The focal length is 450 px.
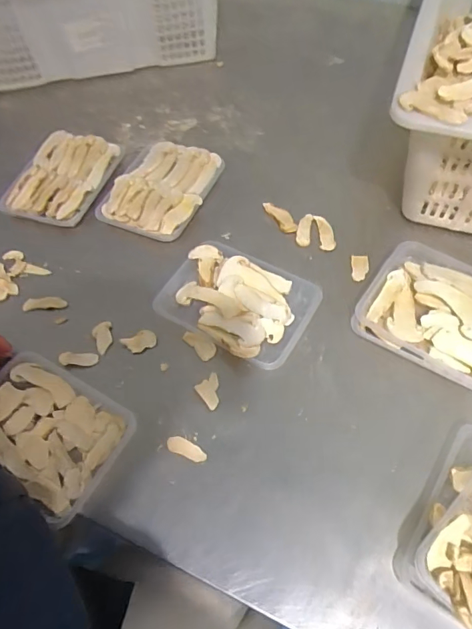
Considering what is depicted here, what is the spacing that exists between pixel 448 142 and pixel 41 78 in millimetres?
682

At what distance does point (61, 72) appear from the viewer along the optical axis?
789mm

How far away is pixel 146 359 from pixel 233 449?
0.152m

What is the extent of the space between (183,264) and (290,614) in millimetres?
404

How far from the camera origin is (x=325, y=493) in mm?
462

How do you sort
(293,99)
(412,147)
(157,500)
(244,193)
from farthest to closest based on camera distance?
(293,99) > (244,193) > (412,147) > (157,500)

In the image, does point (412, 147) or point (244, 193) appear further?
point (244, 193)

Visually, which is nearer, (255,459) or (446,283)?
(255,459)

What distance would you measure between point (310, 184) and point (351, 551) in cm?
48.4

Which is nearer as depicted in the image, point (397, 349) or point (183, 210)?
point (397, 349)

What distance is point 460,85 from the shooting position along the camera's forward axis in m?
0.497

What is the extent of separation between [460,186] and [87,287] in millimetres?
483

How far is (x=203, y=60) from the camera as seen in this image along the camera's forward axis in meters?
0.843

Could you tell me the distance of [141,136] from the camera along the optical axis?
74.1 cm

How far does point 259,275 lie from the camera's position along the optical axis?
0.580m

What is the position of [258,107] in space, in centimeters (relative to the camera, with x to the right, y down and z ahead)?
(3.8, -34.5, 76.4)

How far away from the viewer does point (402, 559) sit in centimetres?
42.0

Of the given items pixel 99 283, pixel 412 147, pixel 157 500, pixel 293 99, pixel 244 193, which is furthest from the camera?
pixel 293 99

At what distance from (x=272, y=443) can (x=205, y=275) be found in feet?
0.763

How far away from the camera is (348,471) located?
0.471m

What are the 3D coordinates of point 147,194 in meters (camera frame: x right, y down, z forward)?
(-0.126, -0.170, 0.647)

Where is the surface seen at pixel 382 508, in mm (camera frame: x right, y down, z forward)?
(146, 193, 447)

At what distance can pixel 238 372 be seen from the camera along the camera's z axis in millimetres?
528
